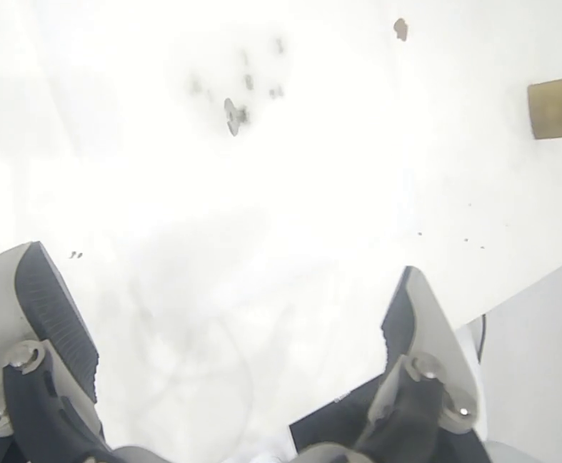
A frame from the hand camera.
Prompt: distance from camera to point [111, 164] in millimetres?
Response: 180

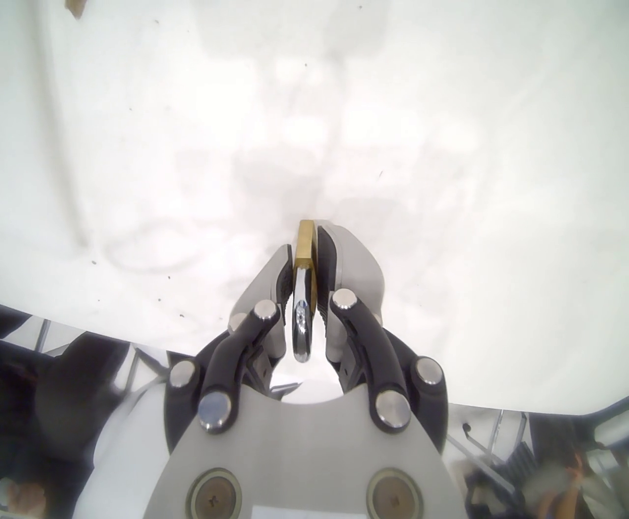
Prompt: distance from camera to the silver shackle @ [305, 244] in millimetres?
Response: 111

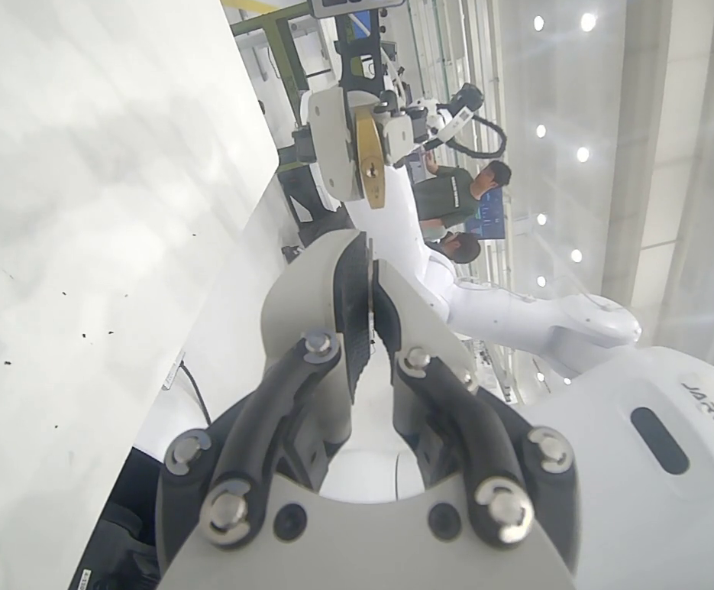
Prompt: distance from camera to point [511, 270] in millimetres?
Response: 5559

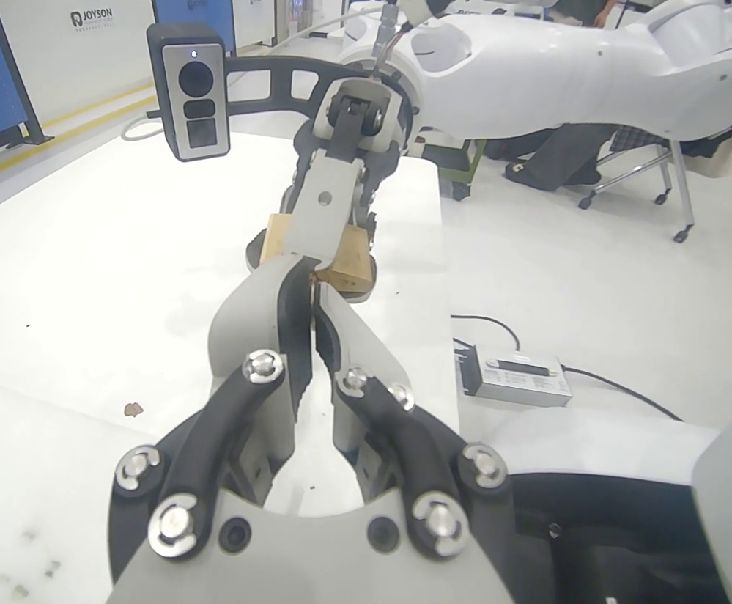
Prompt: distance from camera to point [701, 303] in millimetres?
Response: 1644

